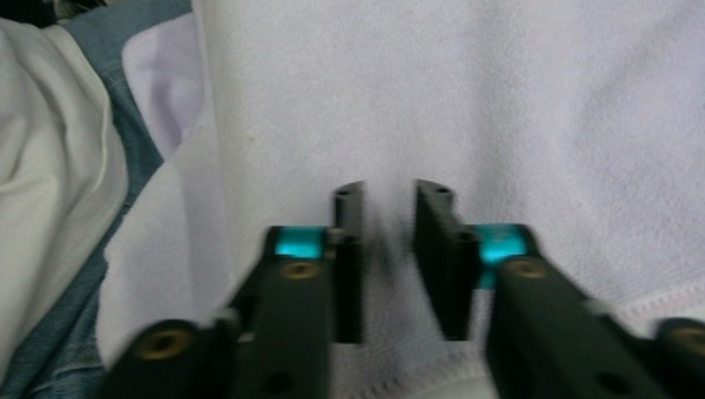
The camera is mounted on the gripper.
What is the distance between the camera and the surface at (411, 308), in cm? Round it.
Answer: 12cm
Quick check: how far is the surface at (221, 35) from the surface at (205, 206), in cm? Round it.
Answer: 8cm
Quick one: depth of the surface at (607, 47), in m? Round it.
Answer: 0.16m
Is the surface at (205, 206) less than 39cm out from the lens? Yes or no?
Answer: yes
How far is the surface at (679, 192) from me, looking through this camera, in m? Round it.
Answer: 0.13m
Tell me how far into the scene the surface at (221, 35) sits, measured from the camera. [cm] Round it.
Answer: 17cm
